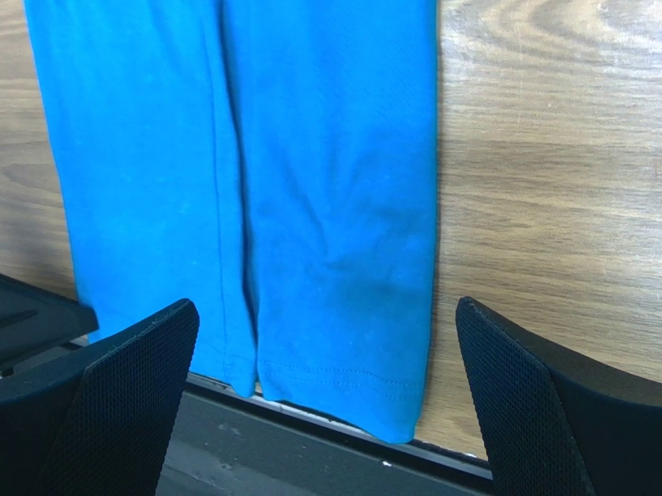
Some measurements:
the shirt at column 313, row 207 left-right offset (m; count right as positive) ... -0.008
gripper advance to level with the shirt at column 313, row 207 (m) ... 0.069
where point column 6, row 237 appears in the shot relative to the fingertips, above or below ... above
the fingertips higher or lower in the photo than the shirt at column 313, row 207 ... lower
